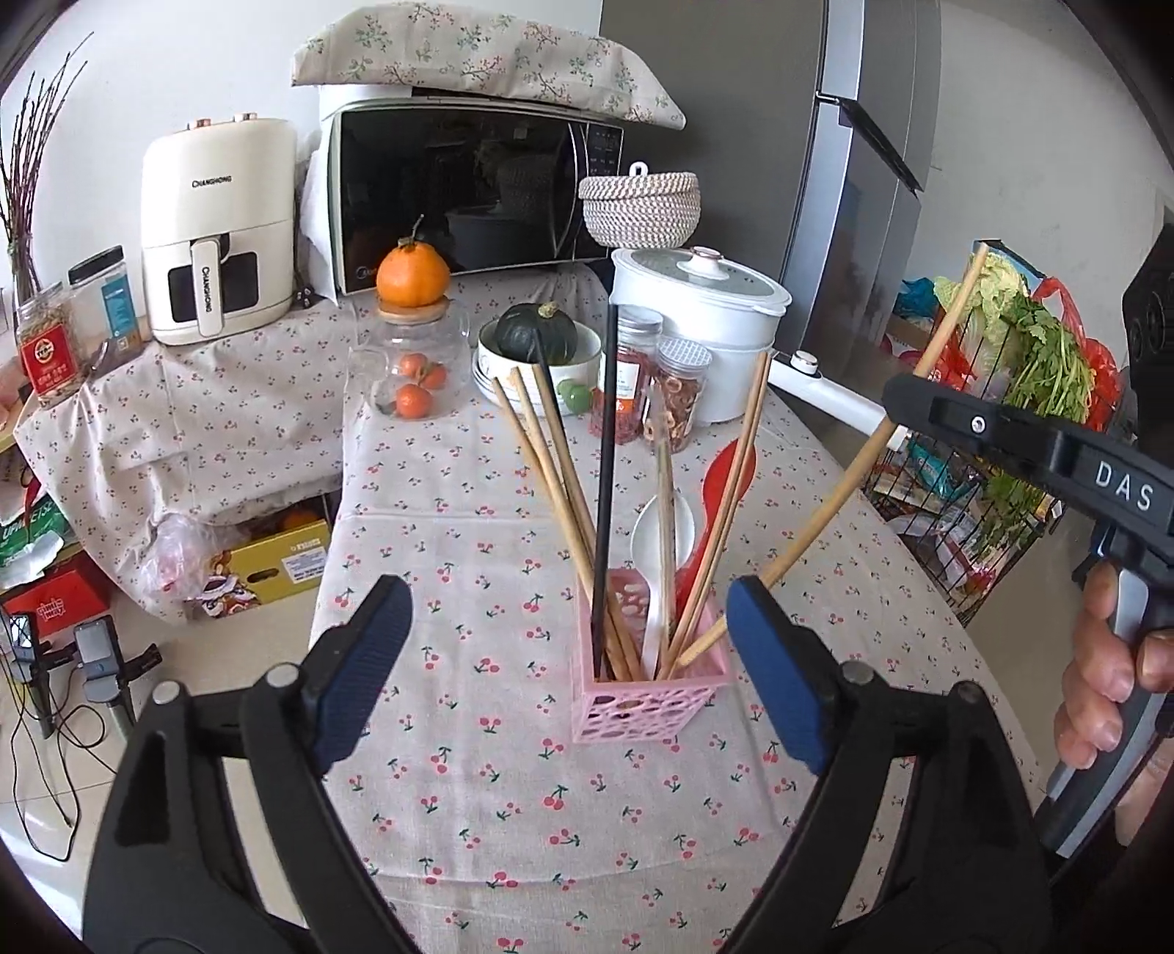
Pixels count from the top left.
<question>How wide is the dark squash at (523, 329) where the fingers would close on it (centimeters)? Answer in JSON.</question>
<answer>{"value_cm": 9.5}</answer>
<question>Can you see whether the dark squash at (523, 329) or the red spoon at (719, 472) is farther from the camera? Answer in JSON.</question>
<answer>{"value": "dark squash"}</answer>
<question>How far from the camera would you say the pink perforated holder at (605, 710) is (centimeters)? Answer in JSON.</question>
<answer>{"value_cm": 21.3}</answer>
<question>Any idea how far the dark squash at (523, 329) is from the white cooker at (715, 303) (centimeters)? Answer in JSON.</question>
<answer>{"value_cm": 21.5}</answer>
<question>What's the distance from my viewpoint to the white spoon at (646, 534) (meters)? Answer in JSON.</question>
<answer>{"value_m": 0.239}</answer>
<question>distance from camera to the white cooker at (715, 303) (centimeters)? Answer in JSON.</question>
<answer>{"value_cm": 43.9}</answer>
